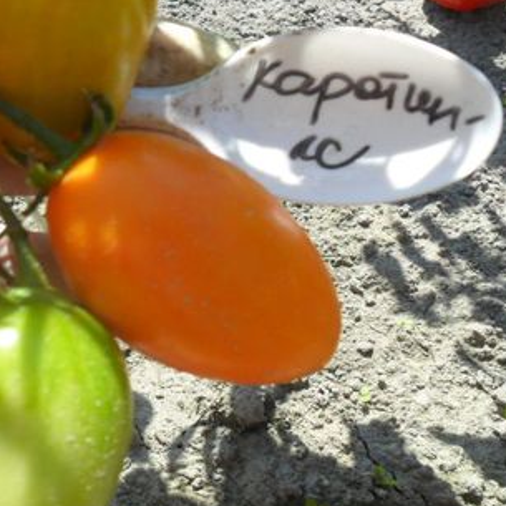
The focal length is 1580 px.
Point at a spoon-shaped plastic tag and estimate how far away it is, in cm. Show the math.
Position in the image: (337, 115)
Edge pixels: (128, 105), (500, 121)
Apparent size = √((500 - 128)² + (121 - 105)²) = 372 px
True size ≈ 7.5 cm
Depth = focal length · true size / apparent size = 1580 · 7.5 / 372 = 31.9 cm
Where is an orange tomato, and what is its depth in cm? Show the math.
Position in the image: (193, 261)
Edge pixels: (67, 175), (329, 357)
Apparent size = √((329 - 67)² + (357 - 175)²) = 319 px
True size ≈ 5.4 cm
Depth = focal length · true size / apparent size = 1580 · 5.4 / 319 = 26.7 cm
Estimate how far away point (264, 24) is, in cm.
48.0
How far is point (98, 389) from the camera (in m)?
0.26
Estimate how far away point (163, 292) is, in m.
0.26
